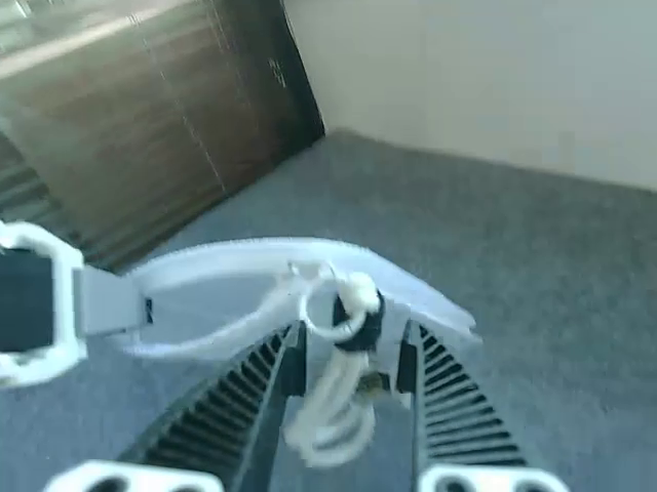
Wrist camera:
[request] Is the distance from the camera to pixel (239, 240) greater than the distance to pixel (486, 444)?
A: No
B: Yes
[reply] B
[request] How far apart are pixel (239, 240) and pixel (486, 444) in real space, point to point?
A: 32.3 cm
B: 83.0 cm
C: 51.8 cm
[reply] C
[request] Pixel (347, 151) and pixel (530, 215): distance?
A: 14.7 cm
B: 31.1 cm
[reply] B
